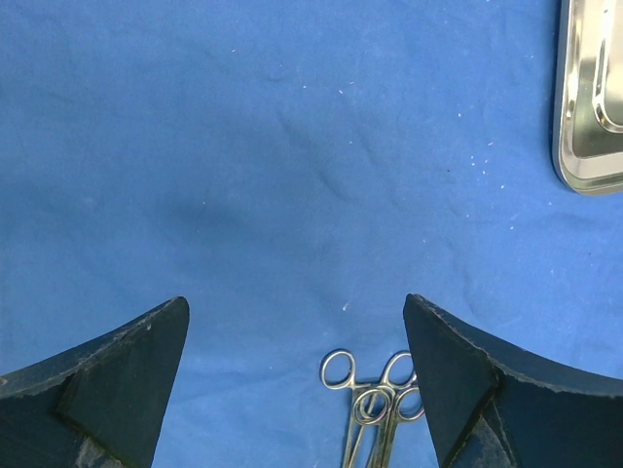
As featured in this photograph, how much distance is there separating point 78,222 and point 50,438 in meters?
0.147

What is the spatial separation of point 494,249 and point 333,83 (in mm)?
147

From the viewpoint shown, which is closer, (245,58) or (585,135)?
(245,58)

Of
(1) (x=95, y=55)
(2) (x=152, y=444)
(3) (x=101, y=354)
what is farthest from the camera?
(1) (x=95, y=55)

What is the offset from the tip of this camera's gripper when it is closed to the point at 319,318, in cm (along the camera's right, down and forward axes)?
(0.9, 2.5, 8.6)

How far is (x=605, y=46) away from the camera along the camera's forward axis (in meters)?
0.219

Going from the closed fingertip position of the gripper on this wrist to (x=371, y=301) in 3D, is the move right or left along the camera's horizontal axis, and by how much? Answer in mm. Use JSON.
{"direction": "right", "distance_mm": 42}

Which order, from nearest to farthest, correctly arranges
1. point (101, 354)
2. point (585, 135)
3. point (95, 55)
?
1. point (101, 354)
2. point (95, 55)
3. point (585, 135)

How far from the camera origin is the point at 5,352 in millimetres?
202

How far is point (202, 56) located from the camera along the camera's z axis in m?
0.179

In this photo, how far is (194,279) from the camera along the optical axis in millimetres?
210

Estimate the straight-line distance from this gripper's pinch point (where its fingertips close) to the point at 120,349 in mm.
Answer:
68

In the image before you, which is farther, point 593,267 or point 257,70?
point 593,267

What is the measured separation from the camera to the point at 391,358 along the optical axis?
0.838 ft

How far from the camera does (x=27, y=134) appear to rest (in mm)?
175

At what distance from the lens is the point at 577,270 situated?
0.874 ft

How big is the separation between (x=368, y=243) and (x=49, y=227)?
16.9 cm

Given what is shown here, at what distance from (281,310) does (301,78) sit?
0.425 feet

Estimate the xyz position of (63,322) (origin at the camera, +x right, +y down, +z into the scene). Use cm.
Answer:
(-13.7, 4.6, 20.3)

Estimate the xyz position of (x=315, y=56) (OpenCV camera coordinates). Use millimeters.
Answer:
(-1, -91, 189)

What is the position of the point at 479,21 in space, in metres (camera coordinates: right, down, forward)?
(0.087, -0.115, 0.201)

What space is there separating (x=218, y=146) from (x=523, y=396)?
0.171 meters

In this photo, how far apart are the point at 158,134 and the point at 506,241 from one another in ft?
0.713

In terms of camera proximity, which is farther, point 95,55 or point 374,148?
point 374,148

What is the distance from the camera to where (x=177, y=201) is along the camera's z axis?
7.73 inches

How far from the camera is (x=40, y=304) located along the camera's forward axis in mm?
198

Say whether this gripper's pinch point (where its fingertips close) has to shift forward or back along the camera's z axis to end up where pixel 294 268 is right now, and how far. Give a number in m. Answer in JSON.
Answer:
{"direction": "forward", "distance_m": 0.073}
